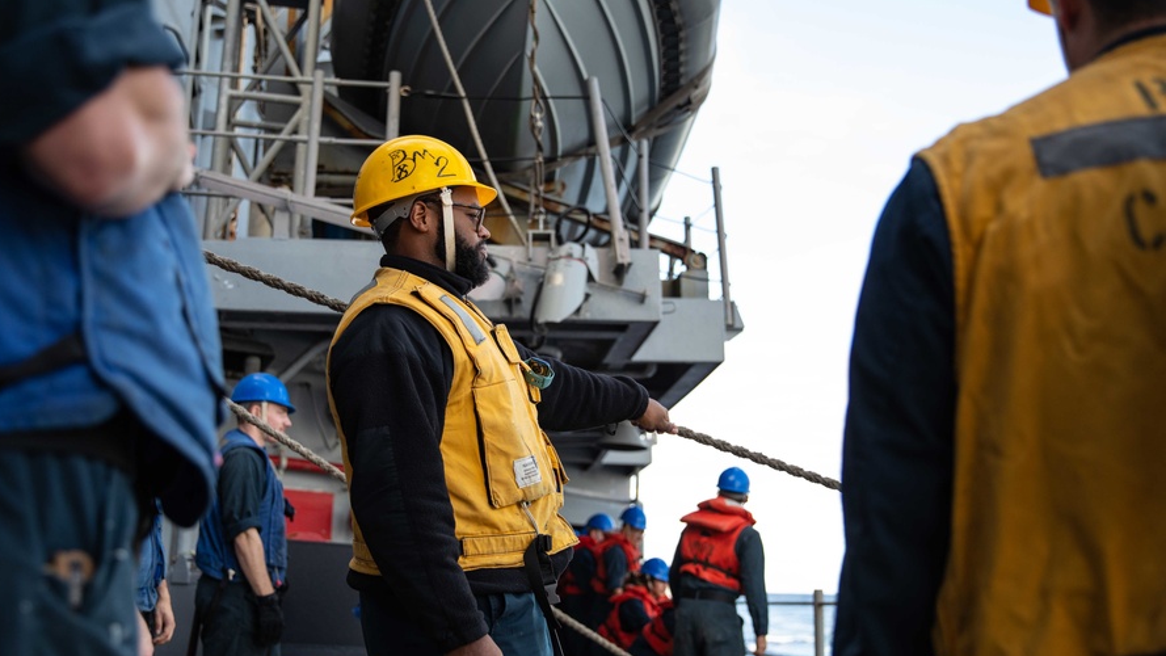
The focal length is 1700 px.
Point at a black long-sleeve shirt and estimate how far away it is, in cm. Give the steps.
Position in the image: (411, 457)
Endpoints: (426, 264), (446, 650)
Apparent size = √((446 - 426)² + (650 - 264)²) = 387 px
True size ≈ 80.8 cm
Depth = focal length · true size / apparent size = 1700 · 80.8 / 387 = 354.9 cm
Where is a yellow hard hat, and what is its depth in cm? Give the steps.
Position in the image: (412, 175)
Endpoints: (356, 184), (471, 167)
Apparent size = √((471 - 356)² + (184 - 167)²) = 116 px
True size ≈ 27.6 cm
Depth = focal length · true size / apparent size = 1700 · 27.6 / 116 = 404.5 cm
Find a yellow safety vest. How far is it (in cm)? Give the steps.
Position in the image: (478, 433)
Endpoints: (422, 278), (522, 564)
Apparent size = √((522 - 422)² + (564 - 278)²) = 303 px
True size ≈ 65.6 cm
Depth = focal length · true size / apparent size = 1700 · 65.6 / 303 = 368.1 cm
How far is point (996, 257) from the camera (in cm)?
262.7
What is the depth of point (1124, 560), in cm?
251.8
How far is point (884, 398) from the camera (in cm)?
270.6
